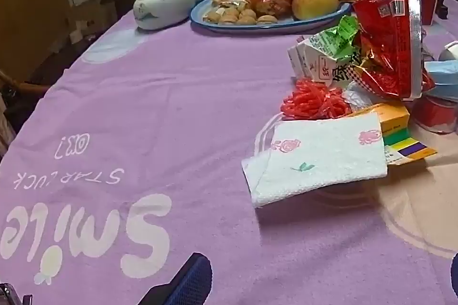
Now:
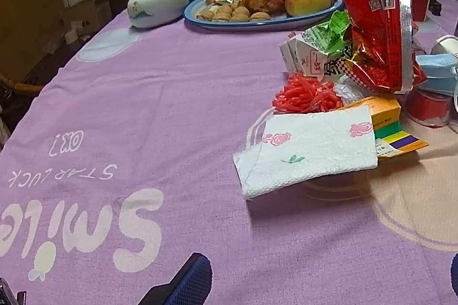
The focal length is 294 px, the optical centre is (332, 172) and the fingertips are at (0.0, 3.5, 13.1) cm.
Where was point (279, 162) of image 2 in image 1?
[288, 169]
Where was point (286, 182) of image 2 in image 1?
[296, 190]
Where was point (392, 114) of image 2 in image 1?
[400, 121]
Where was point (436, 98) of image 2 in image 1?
[444, 105]
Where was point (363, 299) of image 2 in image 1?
out of view
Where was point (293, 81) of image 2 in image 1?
[302, 86]
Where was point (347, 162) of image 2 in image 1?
[357, 171]
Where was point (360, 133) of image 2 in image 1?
[369, 141]
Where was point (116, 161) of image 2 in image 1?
[123, 165]
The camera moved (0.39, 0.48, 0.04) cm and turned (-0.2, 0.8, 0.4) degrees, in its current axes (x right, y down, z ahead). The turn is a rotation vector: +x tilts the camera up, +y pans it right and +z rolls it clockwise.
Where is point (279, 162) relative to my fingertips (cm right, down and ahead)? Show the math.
Same point in image 1: (288, 169)
Lens distortion: small
Without the rotation = (288, 169) rotated by (0.2, -0.8, -0.4) degrees = (284, 168)
Disparity in y = 168 − 162 = 6 px, too small to triangulate
Depth ≈ 20.1 cm
Right of the camera = (x − centre x) × depth ÷ focal length = (279 − 332) × 20.1 ÷ 294 = -3.6 cm
Down from the camera = (y − centre y) × depth ÷ focal length = (162 − 172) × 20.1 ÷ 294 = -0.7 cm
Offset = (right, down, depth) − fingertips = (-3.6, -0.7, 20.1) − (0.0, 3.5, 13.1) = (-3.6, -4.2, 7.0) cm
If I closed now, would that point be between the fingertips? no
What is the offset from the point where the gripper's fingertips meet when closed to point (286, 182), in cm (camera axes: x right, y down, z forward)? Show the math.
Same point in image 1: (296, 190)
Lens distortion: small
Without the rotation = (296, 190) rotated by (0.2, -0.8, -0.4) degrees = (292, 189)
Disparity in y = 189 − 182 = 7 px, too small to triangulate
Depth ≈ 18.2 cm
Right of the camera = (x − centre x) × depth ÷ focal length = (286 − 332) × 18.2 ÷ 294 = -2.8 cm
Down from the camera = (y − centre y) × depth ÷ focal length = (182 − 172) × 18.2 ÷ 294 = 0.6 cm
Offset = (right, down, depth) − fingertips = (-2.8, 0.6, 18.2) − (0.0, 3.5, 13.1) = (-2.8, -2.9, 5.1) cm
If I closed now, would that point be between the fingertips? no
